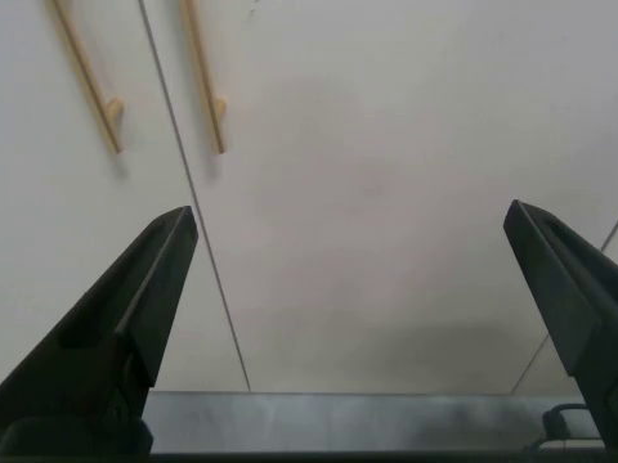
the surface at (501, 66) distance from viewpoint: 28.6 cm
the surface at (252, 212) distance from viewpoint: 38.8 cm
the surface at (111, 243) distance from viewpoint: 42.1 cm
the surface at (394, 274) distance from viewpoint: 44.4 cm
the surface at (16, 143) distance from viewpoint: 34.0 cm
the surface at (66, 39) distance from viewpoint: 27.4 cm
